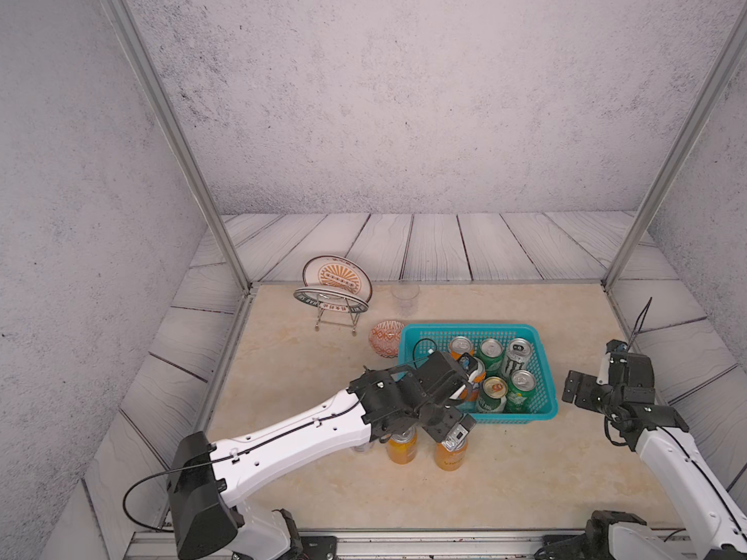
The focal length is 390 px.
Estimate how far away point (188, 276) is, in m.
0.97
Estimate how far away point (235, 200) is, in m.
1.04
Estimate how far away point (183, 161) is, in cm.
92.8
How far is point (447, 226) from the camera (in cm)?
110.3
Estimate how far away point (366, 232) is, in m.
1.12
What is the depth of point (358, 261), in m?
1.20
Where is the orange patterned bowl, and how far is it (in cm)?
(384, 336), 107.3 cm
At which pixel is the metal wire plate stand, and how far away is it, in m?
(346, 311), 1.087 m
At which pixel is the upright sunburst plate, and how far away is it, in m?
(331, 271), 1.055 m
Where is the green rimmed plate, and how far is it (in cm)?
(324, 297), 102.6 cm
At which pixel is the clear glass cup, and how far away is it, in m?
(407, 293), 1.091 m
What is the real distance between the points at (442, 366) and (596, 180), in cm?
76.7
